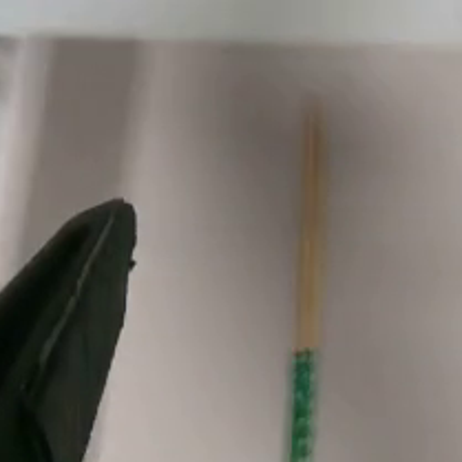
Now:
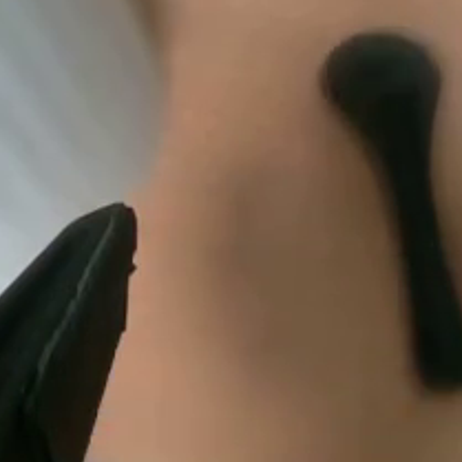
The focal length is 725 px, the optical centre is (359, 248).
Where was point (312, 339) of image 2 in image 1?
out of view
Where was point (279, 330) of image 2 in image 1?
out of view
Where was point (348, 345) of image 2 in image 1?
out of view
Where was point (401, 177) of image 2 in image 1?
out of view
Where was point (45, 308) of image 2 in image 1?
on the gripper
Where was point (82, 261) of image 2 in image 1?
on the gripper
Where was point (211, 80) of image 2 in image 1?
out of view
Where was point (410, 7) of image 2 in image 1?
out of view
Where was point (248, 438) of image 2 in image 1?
out of view
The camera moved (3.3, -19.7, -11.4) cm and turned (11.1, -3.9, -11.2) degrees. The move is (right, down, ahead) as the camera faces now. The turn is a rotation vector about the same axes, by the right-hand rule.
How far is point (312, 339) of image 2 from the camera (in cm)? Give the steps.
Match in image 1: out of view, so can't triangulate
Estimated depth ≈ 24.7 cm
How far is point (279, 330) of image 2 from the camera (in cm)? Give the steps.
Match in image 1: out of view, so can't triangulate
Estimated depth ≈ 24.8 cm
